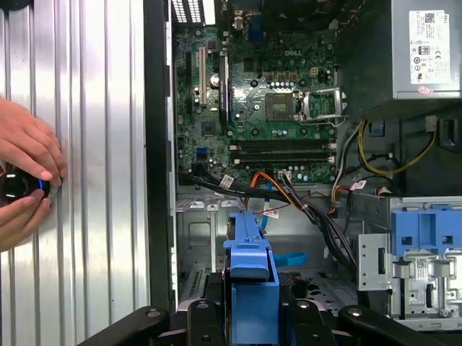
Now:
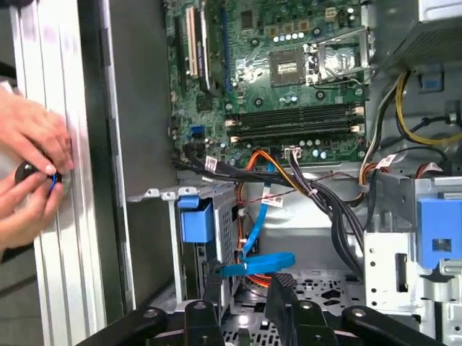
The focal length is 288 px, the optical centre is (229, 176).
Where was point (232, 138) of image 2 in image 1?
[236, 161]
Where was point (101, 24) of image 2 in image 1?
[164, 61]
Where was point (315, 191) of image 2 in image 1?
[306, 205]
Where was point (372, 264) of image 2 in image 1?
[364, 255]
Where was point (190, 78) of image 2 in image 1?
[199, 106]
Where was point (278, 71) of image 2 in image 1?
[272, 108]
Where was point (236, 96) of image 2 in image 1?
[236, 125]
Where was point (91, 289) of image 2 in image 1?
[71, 304]
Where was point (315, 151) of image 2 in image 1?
[299, 175]
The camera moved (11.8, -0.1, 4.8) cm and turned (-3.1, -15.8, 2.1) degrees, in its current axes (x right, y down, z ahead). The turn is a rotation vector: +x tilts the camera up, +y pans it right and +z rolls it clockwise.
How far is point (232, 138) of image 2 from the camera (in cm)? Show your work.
Same point in image 1: (236, 161)
Lens distortion: small
Corrected for the turn = (236, 161) rotated by (3.1, 15.8, -2.1) degrees = (317, 142)
Shift in x = 317 - 232 = 85 px
Pixels from centre = 317 - 229 = 88 px
Depth = (focal length * move right - pixels from centre * move ahead) / shift = (288 * 11.8 - 88 * 4.8) / 85 = (3398.4 - 422.4) / 85 = 2976 / 85 = 35.0 cm
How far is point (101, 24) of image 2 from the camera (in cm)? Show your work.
Same point in image 1: (164, 61)
Lens distortion: small
Corrected for the turn = (164, 61) rotated by (3.1, 15.8, -2.1) degrees = (240, 47)
Shift in x = 240 - 101 = 139 px
Pixels from centre = 240 - 229 = 11 px
Depth = (focal length * move right - pixels from centre * move ahead) / shift = (288 * 11.8 - 11 * 4.8) / 139 = (3398.4 - 52.8) / 139 = 3345.6 / 139 = 24.1 cm
